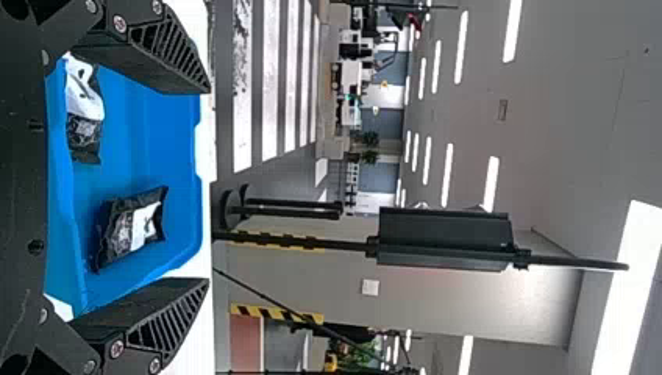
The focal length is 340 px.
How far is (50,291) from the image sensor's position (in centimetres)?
31.5

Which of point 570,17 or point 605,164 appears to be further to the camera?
point 570,17

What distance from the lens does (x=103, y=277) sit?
1.298 feet

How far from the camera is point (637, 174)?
204.4cm

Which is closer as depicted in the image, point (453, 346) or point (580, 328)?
point (580, 328)

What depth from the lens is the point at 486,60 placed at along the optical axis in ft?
16.51

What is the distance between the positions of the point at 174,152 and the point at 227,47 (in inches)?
89.34

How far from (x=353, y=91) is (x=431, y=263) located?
281.71 inches

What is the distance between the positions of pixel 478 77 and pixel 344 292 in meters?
4.24

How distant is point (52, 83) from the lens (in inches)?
10.83

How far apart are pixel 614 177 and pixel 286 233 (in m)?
2.36

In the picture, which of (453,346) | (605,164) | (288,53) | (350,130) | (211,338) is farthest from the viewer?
(350,130)

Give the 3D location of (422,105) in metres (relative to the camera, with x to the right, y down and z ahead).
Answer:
(2.391, -2.129, 8.882)

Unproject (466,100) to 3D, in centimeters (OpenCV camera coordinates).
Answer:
(233.7, -148.7, 584.8)

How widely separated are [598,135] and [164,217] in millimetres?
2939

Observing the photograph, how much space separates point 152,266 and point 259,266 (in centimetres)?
241.0

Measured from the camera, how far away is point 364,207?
388.73 inches

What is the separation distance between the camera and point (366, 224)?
3.10m

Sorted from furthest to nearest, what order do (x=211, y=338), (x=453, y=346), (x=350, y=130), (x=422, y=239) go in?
(x=350, y=130)
(x=453, y=346)
(x=422, y=239)
(x=211, y=338)

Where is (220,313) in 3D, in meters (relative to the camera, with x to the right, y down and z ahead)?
(-0.872, 1.004, 2.656)

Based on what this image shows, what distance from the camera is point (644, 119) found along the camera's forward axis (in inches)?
80.01

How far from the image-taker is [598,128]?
243.0cm
